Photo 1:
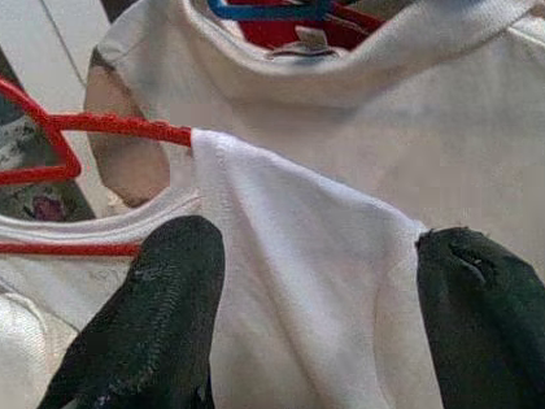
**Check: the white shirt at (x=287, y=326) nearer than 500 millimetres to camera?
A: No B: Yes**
B

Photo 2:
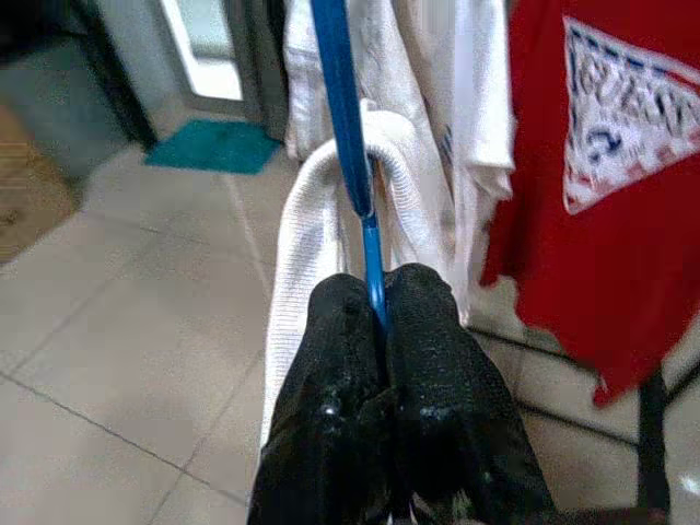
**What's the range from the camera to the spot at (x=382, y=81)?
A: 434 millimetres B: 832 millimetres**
A

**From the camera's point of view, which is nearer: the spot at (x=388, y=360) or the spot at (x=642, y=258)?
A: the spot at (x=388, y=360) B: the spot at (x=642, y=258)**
A

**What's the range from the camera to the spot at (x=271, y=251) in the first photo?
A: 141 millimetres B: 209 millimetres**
B

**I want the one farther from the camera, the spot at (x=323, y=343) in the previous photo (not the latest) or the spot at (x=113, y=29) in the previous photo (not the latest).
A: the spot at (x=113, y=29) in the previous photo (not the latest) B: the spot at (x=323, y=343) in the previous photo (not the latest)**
A

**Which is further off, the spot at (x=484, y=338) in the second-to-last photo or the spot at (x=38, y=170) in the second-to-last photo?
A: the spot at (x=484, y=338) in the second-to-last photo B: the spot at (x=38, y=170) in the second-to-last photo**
B

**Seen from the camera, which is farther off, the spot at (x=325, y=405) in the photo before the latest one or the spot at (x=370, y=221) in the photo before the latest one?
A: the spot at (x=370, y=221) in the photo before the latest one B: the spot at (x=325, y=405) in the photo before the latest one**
B

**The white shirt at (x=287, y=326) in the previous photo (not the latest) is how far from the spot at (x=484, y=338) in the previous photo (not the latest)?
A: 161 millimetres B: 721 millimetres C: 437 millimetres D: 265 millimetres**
A

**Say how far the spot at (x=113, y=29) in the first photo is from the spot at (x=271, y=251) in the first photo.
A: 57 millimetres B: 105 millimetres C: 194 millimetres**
C

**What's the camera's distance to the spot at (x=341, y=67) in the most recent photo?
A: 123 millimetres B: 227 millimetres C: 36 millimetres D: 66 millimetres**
D

